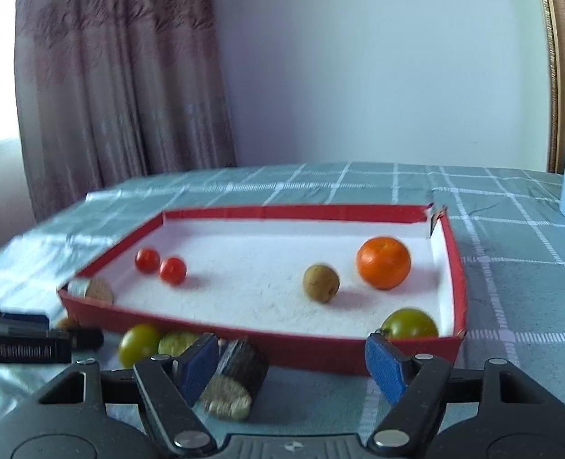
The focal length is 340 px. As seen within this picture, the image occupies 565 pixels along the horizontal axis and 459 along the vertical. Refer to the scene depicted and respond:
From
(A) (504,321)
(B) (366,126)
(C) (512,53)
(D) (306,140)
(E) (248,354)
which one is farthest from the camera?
(D) (306,140)

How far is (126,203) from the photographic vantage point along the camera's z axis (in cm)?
61.3

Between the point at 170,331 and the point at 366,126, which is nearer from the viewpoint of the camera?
the point at 170,331

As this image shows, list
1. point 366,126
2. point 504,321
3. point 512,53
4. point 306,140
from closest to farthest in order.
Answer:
point 504,321, point 512,53, point 366,126, point 306,140

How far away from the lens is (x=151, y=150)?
1.137 meters

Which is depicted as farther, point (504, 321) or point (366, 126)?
point (366, 126)

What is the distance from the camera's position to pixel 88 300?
0.233m

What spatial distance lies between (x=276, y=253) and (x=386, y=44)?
0.976m

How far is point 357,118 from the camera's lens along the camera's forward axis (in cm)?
114.5

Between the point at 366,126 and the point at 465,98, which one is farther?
the point at 366,126

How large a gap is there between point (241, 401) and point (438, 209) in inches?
10.22

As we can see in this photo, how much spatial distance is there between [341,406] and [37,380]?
0.226 metres

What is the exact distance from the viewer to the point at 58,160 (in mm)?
907

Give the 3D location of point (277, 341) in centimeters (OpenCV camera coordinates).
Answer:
(-0.3, 6.2, 18.1)

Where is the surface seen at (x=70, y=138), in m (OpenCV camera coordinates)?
(-0.686, -0.308, 0.919)

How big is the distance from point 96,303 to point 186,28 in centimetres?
132.2

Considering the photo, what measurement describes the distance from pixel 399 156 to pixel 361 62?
35.6cm

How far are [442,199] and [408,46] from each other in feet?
2.553

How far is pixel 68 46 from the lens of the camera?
80.2 cm

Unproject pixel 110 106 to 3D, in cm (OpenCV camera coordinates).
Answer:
(-54.3, -40.0, 93.1)

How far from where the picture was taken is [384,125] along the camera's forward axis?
1.100 meters

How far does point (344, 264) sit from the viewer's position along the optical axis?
0.302 metres

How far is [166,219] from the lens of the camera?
16.29 inches
